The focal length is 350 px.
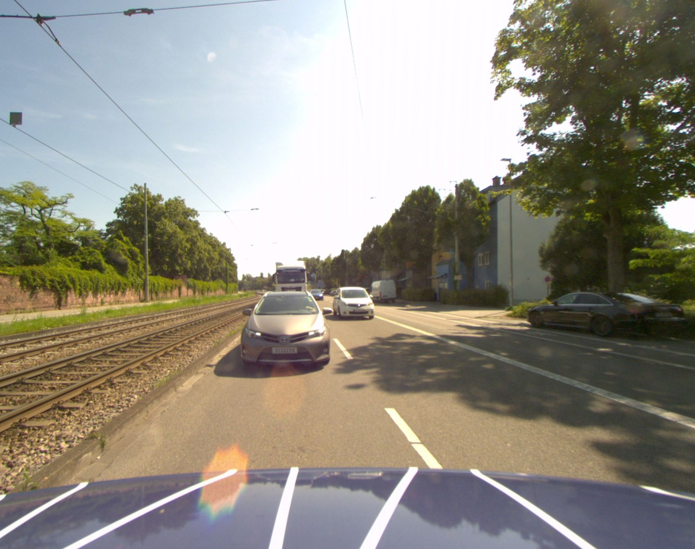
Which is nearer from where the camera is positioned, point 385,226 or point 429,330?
point 429,330

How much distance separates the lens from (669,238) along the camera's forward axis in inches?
710

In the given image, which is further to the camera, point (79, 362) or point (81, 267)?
point (81, 267)

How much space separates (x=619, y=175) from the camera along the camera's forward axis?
48.1ft

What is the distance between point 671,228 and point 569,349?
15052mm

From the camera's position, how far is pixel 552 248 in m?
22.5

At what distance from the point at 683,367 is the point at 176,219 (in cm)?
6231

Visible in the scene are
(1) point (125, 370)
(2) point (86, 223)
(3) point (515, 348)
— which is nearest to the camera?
(1) point (125, 370)

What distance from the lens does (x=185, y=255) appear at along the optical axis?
1848 inches

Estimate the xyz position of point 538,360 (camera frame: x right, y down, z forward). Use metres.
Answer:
(4.06, 1.90, 8.33)

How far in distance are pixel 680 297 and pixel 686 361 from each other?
33.9 ft

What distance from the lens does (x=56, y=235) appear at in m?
38.3

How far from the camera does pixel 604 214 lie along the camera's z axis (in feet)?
56.2

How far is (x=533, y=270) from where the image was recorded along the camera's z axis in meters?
33.9

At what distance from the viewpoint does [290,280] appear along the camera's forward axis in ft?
88.7

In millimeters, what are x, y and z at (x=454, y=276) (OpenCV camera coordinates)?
(9051, 238, 32930)

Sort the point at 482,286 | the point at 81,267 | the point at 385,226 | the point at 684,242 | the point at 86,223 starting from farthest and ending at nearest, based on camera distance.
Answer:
the point at 385,226
the point at 86,223
the point at 482,286
the point at 81,267
the point at 684,242

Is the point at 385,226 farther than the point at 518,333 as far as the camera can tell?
Yes

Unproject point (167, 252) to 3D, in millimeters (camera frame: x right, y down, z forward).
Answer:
(-25005, -3018, 45380)

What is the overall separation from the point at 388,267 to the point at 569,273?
3418 centimetres

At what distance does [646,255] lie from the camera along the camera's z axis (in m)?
18.9

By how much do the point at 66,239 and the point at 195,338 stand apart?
4262 centimetres

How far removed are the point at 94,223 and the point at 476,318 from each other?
42768 millimetres
